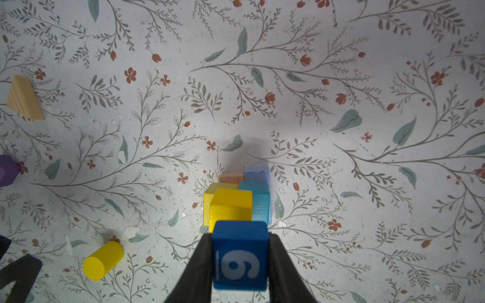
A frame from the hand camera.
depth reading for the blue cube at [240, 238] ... 8 centimetres
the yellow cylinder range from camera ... 21 centimetres
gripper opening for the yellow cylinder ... 3 centimetres
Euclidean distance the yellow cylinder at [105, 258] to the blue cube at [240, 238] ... 23 centimetres
